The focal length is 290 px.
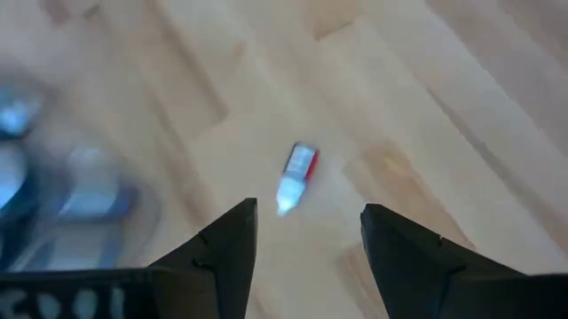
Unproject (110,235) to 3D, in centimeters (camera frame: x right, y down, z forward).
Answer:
(-13.0, 5.4, 21.1)

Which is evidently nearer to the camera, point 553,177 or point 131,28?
point 553,177

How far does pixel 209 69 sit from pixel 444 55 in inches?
7.42

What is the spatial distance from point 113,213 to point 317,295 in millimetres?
161

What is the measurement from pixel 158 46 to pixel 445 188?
254mm

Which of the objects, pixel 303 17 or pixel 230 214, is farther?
pixel 303 17

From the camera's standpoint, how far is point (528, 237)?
19.6cm

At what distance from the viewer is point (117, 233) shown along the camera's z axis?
21.1 cm

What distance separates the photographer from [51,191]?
220 mm

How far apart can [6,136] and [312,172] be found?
9.74 inches

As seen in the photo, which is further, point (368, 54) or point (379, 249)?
point (368, 54)

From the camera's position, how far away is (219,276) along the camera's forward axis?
0.061 m

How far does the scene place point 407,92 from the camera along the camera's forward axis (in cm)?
22.1

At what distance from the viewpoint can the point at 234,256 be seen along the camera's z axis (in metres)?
0.072

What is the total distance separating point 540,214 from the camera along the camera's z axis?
7.80 inches

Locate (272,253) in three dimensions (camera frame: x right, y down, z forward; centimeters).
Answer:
(-1.0, 6.4, 20.3)

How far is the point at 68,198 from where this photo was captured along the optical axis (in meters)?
0.218
